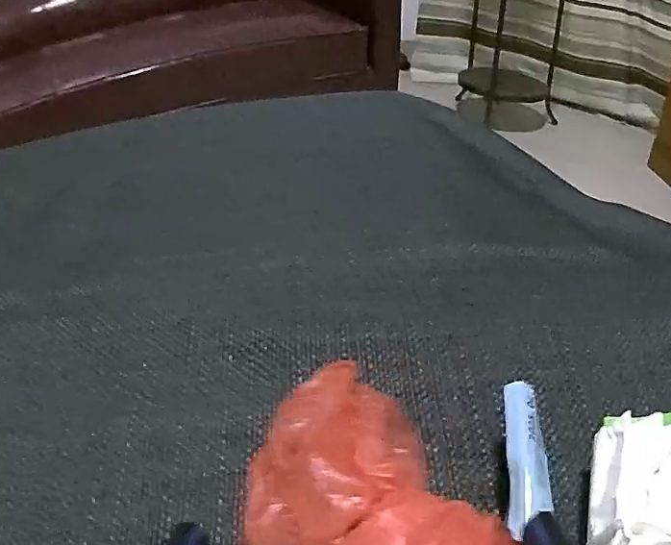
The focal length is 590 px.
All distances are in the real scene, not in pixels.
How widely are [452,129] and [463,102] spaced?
1497mm

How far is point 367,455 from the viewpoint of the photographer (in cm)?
11.0

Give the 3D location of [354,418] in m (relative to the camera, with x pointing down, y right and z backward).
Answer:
(0.030, 0.004, -0.119)

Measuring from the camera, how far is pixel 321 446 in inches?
4.41

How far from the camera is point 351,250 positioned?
234mm

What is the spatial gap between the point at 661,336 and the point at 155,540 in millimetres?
178

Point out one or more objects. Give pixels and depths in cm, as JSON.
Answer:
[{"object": "grey table", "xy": [17, 334], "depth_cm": 19.6}]

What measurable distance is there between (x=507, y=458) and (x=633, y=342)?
0.240 ft

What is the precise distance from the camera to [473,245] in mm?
237

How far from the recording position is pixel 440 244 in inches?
9.42

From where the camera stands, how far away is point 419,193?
0.291 m

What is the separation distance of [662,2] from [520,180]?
65.68 inches

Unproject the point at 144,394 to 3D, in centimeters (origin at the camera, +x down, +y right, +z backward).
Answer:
(3.5, -5.8, -17.1)

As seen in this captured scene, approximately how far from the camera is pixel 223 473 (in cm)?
14.8

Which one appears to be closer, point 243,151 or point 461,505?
point 461,505

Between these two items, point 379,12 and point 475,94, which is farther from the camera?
point 475,94

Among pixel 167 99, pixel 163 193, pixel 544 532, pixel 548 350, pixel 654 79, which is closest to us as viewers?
pixel 544 532

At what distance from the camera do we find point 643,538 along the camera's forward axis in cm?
10.3
